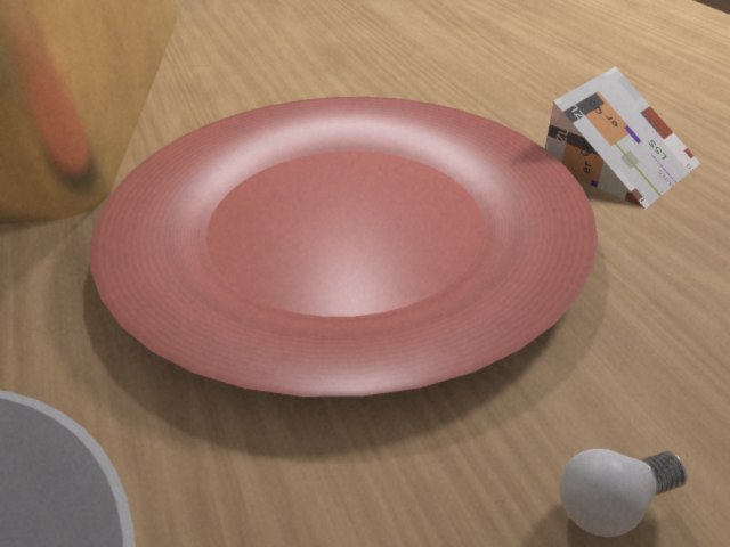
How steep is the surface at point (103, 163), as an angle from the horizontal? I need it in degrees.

90

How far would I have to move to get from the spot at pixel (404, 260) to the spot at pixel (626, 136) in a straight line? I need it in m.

0.161

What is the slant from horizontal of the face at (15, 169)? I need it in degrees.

90

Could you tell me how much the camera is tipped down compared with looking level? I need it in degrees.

41

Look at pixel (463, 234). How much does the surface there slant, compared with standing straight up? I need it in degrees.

90

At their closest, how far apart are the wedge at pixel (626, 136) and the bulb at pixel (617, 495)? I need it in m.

0.171

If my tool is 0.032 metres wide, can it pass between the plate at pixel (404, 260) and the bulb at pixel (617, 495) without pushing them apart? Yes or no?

Yes

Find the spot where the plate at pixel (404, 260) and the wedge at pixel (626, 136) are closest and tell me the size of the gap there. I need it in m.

0.006

